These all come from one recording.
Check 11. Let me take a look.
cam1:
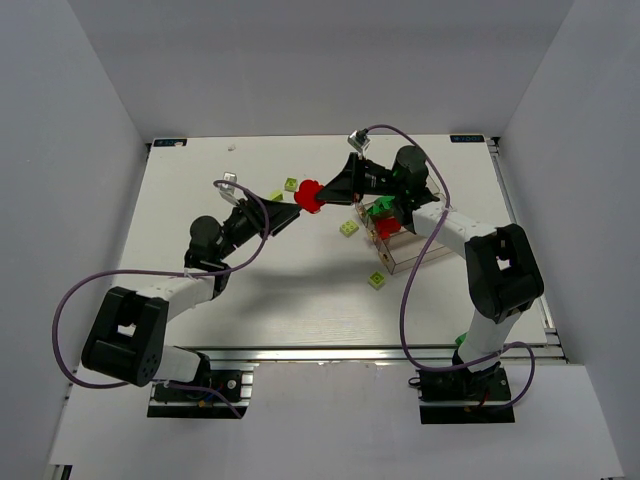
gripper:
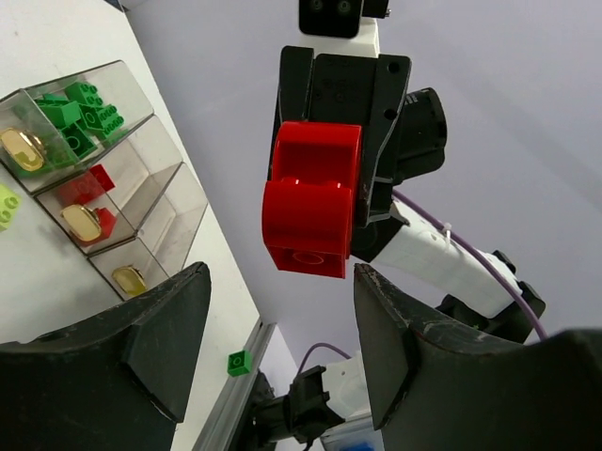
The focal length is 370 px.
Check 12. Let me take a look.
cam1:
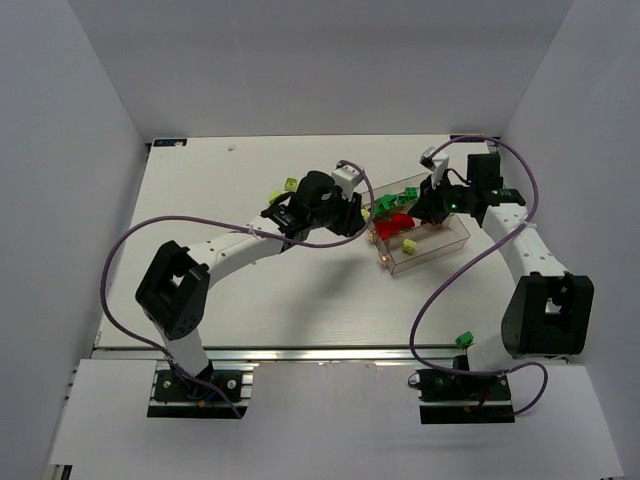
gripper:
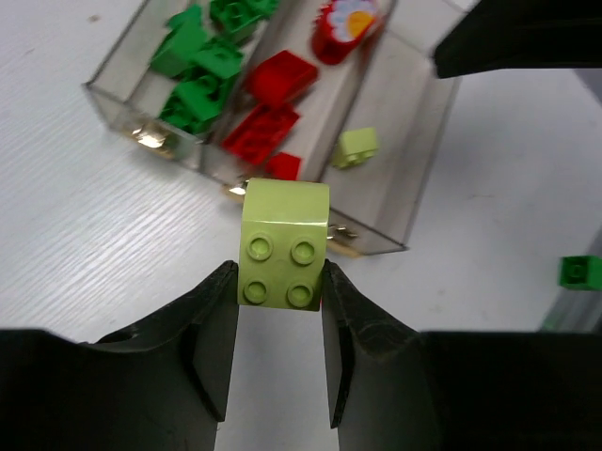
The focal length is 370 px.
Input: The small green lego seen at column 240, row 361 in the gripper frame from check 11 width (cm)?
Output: around 3.8 cm
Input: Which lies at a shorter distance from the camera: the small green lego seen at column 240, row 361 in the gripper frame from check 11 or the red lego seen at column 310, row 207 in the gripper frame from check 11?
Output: the red lego
